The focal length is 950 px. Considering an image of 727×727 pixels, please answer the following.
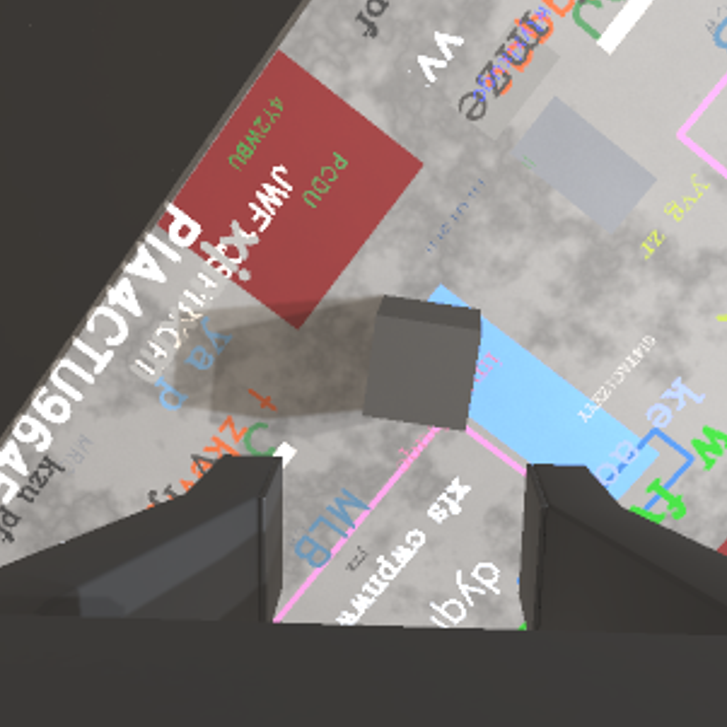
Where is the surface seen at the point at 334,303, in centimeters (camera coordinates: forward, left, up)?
(23.1, 0.7, 1.5)

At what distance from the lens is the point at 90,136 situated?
1015 mm

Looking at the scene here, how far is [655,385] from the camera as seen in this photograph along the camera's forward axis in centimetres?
22.9

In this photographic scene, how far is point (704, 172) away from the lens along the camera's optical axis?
0.705 ft

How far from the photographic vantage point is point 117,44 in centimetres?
98.8

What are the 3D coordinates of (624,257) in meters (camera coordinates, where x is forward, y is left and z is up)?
(0.222, -0.062, 0.025)

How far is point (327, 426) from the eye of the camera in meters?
0.240

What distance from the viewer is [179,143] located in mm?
1008

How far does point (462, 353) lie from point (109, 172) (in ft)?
2.920

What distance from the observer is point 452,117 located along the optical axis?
0.713 ft

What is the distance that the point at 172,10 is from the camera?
974 mm

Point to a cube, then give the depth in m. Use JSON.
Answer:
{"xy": [423, 363], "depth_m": 0.209}
